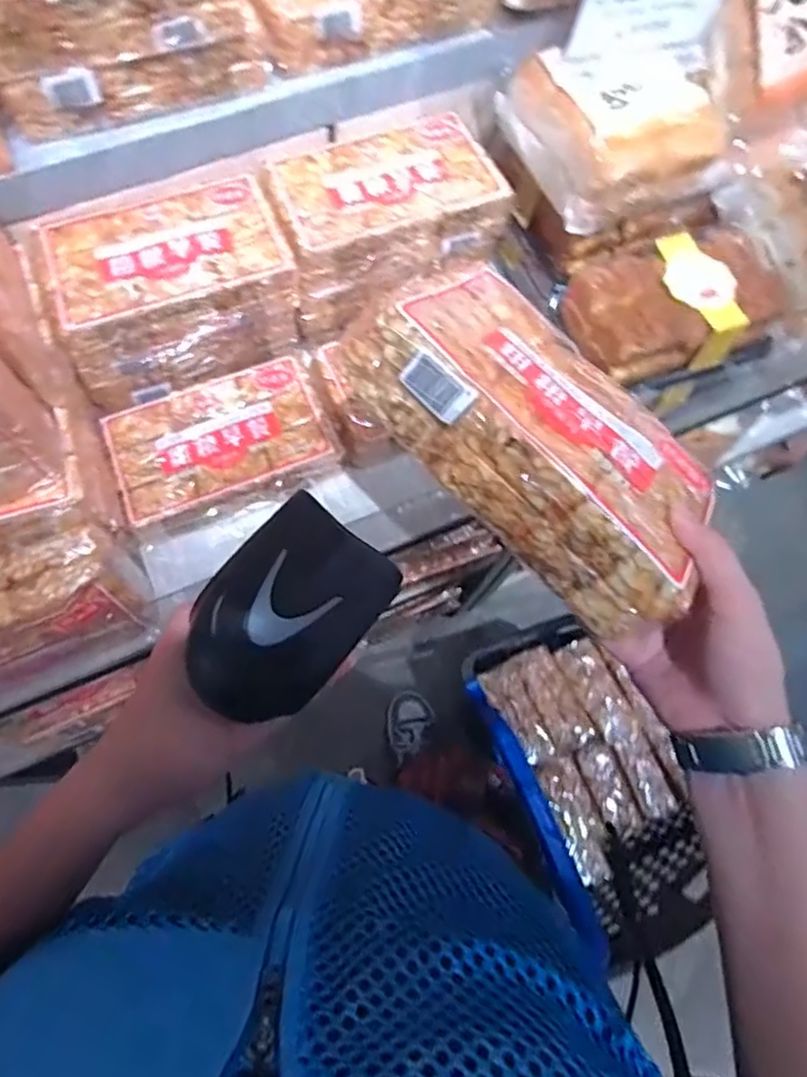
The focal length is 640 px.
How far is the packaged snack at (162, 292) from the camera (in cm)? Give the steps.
Edge pixels: (55, 331), (291, 251)
Physical size ~ 26.6 cm
Size in pixels = sqrt((291 - 55)**2 + (331 - 251)**2) = 249 px
Distance = focal length * physical size / size in pixels = 640 * 26.6 / 249 = 68.4 cm
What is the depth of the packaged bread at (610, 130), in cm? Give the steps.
Edge pixels: (497, 125), (728, 125)
Physical size ~ 23.3 cm
Size in pixels = 728 - 497 = 231 px
Distance = focal length * physical size / size in pixels = 640 * 23.3 / 231 = 64.6 cm
